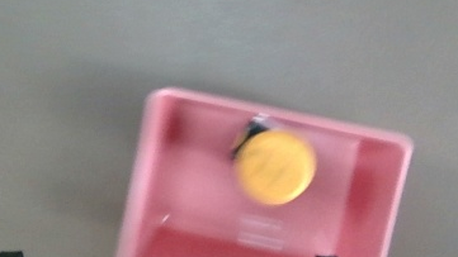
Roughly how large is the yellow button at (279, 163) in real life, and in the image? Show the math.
Physical size ≈ 4.1 cm
Edge pixels: (244, 187), (308, 144)
Size in pixels = √((308 - 244)² + (187 - 144)²) = 77 px
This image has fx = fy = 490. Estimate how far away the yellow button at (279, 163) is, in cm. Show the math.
Depth = focal length × physical size / size in pixels = 490 × 4.1 / 77 = 26.1 cm
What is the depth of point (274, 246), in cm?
33.9
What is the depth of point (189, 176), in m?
0.34
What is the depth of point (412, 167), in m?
0.33
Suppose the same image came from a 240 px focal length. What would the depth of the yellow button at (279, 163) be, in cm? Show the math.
Depth = focal length × physical size / size in pixels = 240 × 4.1 / 77 = 12.8 cm
